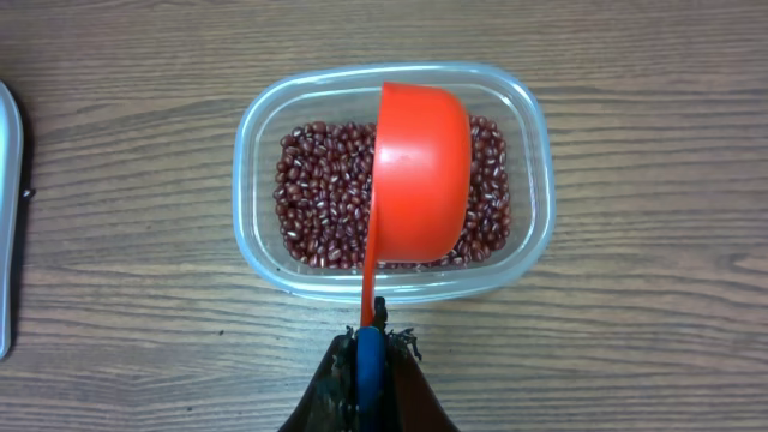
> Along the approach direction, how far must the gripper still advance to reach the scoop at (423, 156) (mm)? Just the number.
31
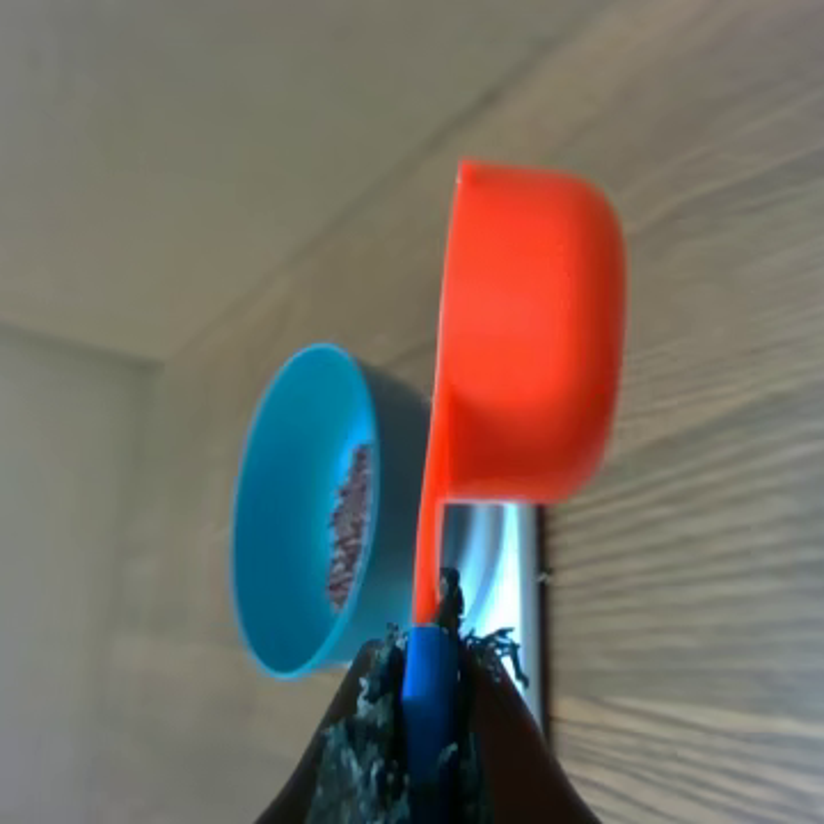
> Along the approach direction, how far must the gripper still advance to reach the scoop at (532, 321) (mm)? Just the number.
26
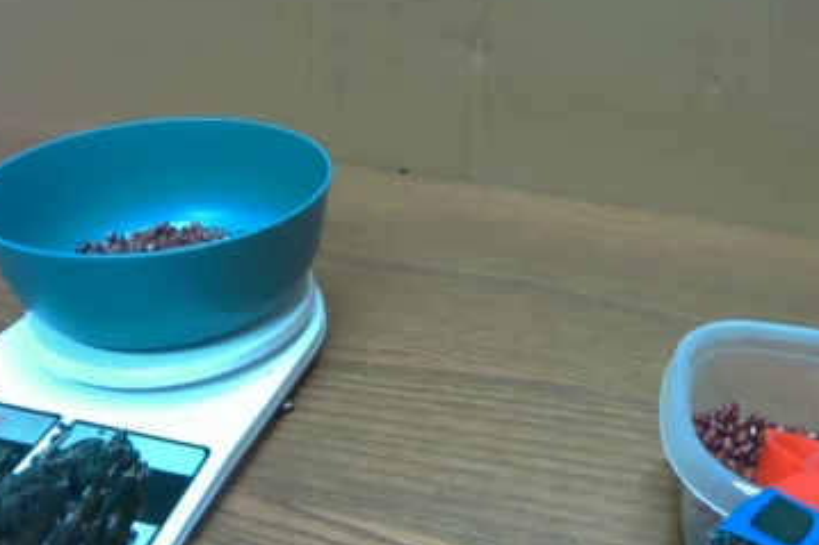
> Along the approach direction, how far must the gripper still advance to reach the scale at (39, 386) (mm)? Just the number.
206
